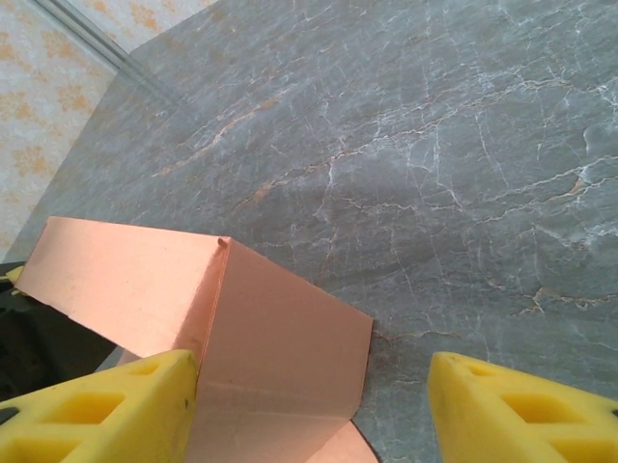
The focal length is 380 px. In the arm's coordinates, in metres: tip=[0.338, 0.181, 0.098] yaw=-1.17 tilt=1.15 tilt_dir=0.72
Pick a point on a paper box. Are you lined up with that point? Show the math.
Paper box: pixel (282, 347)
Where the gripper would land, going straight down: (432, 412)
Error right in the picture ≈ -0.025 m
Error up in the picture ≈ 0.014 m
Picture right, in the arm's axes = (cos(yaw), sin(yaw)) = (cos(-1.17), sin(-1.17)) = (0.390, -0.921)
Picture up, in the arm's axes = (-sin(yaw), cos(yaw)) = (0.921, 0.390)
Move = error right * picture right + error up * picture up = -0.025 * (0.390, -0.921) + 0.014 * (0.921, 0.390) = (0.003, 0.028) m
Target = tip + move = (0.338, 0.181) + (0.003, 0.028) = (0.341, 0.209) m
Distance to move = sqrt(0.003^2 + 0.028^2) = 0.028 m
Lined up (within 0.02 m)? 0.028 >= 0.02, so no
